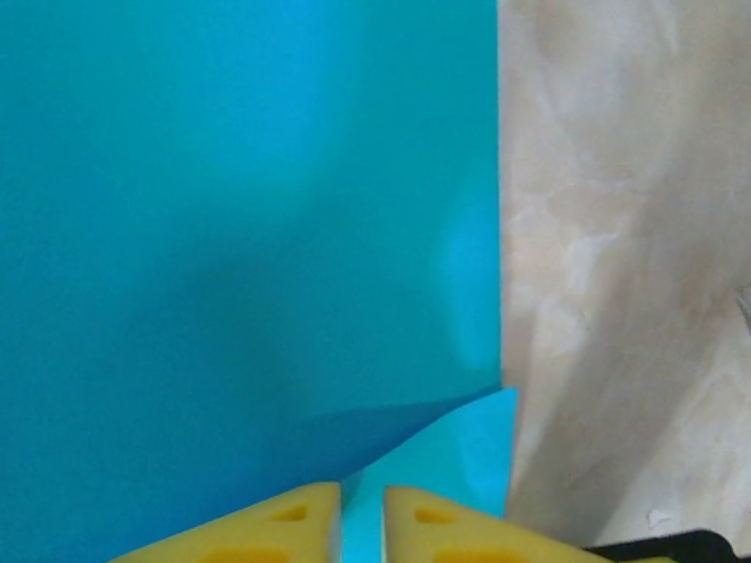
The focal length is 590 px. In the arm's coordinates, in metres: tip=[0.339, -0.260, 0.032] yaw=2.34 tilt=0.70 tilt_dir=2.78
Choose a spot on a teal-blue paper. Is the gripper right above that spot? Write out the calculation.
Teal-blue paper: at (193, 166)
Going straight down, the gripper lands at: (310, 477)
Gap right in the image ~ -0.019 m
Gap up in the image ~ 0.053 m
Image right, in the arm's axes = (cos(yaw), sin(yaw)) = (cos(2.34), sin(2.34)) = (-0.696, 0.718)
Image up, in the arm's axes = (-sin(yaw), cos(yaw)) = (-0.718, -0.696)
Move = gap right * image right + gap up * image up = -0.019 * (-0.696, 0.718) + 0.053 * (-0.718, -0.696) = (-0.025, -0.051) m
Target = tip + move = (0.339, -0.260) + (-0.025, -0.051) = (0.314, -0.311) m
Length of the move = sqrt((-0.025)**2 + (-0.051)**2) = 0.057 m
Lined up (within 0.02 m)? 0.057 >= 0.02, so no
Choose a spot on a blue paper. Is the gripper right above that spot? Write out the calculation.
Blue paper: at (459, 459)
Going straight down, the gripper lands at: (310, 477)
Gap right in the image ~ 0.038 m
Gap up in the image ~ -0.007 m (measured in the arm's xy plane; from this camera angle, the point appears above the landing spot)
Image right, in the arm's axes = (cos(yaw), sin(yaw)) = (cos(2.34), sin(2.34)) = (-0.696, 0.718)
Image up, in the arm's axes = (-sin(yaw), cos(yaw)) = (-0.718, -0.696)
Move = gap right * image right + gap up * image up = 0.038 * (-0.696, 0.718) + (-0.007) * (-0.718, -0.696) = (-0.021, 0.032) m
Target = tip + move = (0.339, -0.260) + (-0.021, 0.032) = (0.318, -0.228) m
Length of the move = sqrt((-0.021)**2 + 0.032**2) = 0.038 m
Lined up (within 0.02 m)? 0.038 >= 0.02, so no
